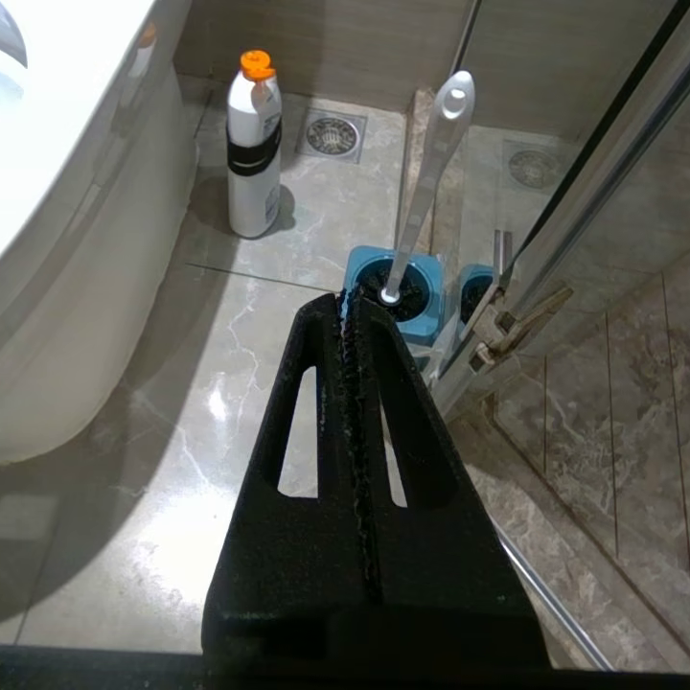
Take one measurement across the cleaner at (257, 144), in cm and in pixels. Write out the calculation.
Actual size ≈ 6.1 cm
Opposite edges: (227, 144), (280, 144)
Size in pixels = 280 - 227 = 53 px
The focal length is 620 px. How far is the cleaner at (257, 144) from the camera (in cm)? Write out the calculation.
Depth = focal length * actual size / size in pixels = 620 * 6.1 / 53 = 71.4 cm
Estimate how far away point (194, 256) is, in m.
0.841
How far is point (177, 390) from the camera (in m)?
0.752
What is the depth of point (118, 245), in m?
0.685
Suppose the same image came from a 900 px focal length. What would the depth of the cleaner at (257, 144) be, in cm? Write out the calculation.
Depth = focal length * actual size / size in pixels = 900 * 6.1 / 53 = 103.6 cm
